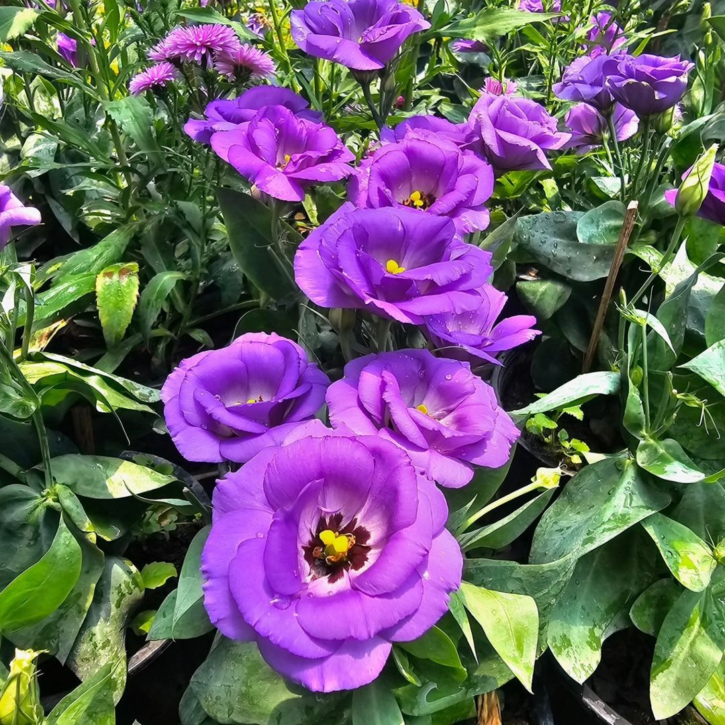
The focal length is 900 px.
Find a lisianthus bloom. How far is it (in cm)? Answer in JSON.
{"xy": [327, 556], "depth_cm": 31.5}
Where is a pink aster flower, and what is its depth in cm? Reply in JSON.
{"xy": [201, 43], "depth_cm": 45.1}
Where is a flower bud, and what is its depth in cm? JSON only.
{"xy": [696, 184], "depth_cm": 40.0}
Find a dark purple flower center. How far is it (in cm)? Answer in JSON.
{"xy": [336, 547], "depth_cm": 31.1}
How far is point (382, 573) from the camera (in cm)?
29.3
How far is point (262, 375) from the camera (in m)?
0.355
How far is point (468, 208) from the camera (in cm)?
38.8
